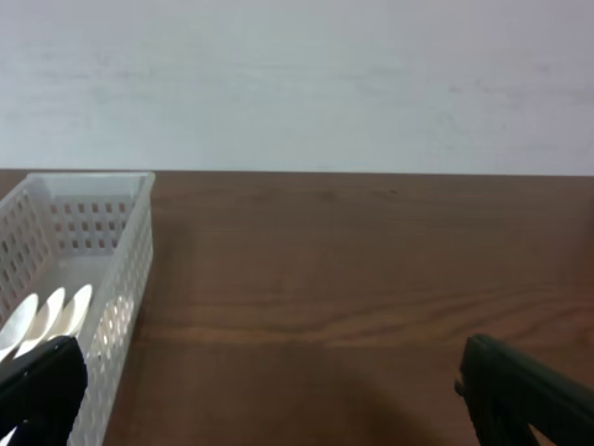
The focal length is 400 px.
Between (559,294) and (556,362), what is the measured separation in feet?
0.327

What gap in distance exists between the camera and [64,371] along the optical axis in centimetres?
8.4

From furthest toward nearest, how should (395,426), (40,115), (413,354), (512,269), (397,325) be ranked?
1. (40,115)
2. (512,269)
3. (397,325)
4. (413,354)
5. (395,426)

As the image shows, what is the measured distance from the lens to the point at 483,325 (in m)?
0.362

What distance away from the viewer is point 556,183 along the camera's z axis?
25.47 inches

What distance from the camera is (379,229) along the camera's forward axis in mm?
494

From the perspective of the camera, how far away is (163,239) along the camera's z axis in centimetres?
44.4

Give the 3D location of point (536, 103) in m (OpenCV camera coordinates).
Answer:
(0.347, -0.174, 0.609)

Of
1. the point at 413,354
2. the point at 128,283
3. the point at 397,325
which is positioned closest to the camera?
the point at 128,283

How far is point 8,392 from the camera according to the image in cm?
6.5

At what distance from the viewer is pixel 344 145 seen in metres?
0.615

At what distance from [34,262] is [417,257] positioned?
0.389 meters

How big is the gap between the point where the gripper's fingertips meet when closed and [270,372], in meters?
0.220

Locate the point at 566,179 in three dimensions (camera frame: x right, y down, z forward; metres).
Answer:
(0.423, -0.069, 0.664)

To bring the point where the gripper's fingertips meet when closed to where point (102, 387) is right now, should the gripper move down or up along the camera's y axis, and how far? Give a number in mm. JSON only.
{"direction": "down", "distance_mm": 66}

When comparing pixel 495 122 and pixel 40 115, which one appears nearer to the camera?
pixel 40 115

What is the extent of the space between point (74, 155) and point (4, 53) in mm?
156

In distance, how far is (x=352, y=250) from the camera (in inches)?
17.68

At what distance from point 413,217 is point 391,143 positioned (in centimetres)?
14.9

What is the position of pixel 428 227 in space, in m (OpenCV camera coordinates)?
(0.160, 0.005, 0.504)

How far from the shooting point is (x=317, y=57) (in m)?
0.544

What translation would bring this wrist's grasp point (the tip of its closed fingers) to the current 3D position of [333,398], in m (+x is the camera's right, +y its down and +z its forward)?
(0.033, 0.089, 0.191)

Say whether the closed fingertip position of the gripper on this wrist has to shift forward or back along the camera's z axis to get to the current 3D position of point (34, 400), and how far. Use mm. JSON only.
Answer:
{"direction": "back", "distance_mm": 22}

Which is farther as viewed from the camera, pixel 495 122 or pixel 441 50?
pixel 495 122

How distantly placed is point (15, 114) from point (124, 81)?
0.170 m

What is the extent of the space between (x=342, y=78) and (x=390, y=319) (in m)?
0.350

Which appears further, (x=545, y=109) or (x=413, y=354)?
(x=545, y=109)
